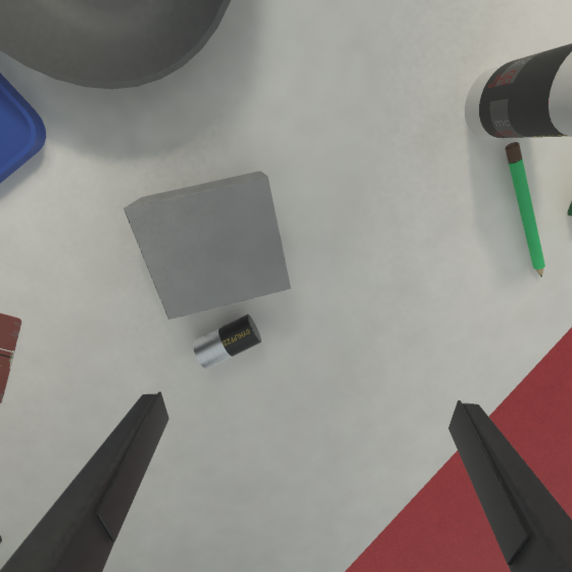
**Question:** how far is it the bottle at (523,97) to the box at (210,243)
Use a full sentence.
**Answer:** The distance separating the bottle at (523,97) and the box at (210,243) is roughly 20.6 cm.

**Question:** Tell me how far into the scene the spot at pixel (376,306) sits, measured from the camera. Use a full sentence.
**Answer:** Looking through the camera, the spot at pixel (376,306) is about 29.5 cm away.

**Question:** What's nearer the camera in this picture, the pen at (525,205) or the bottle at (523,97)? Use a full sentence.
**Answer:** Looking at the pen at (525,205) and the bottle at (523,97), the camera sits closer to the bottle.

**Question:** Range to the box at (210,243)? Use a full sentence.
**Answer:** The box at (210,243) lies at roughly 19.9 cm from the camera.

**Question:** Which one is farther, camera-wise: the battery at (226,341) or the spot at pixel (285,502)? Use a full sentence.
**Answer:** Seen from the camera, of the battery at (226,341) and the spot at pixel (285,502) the further one is the spot at pixel (285,502).

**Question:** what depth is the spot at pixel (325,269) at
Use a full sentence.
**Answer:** As far as I can tell, the spot at pixel (325,269) is 27.1 cm from the camera.

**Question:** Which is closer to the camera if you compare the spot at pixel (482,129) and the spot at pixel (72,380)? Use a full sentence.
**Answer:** In this photo, of the spot at pixel (482,129) and the spot at pixel (72,380), the one closer to the camera is the spot at pixel (482,129).

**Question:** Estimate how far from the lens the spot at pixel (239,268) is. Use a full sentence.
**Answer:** As far as I can tell, the spot at pixel (239,268) is 20.9 cm from the camera.

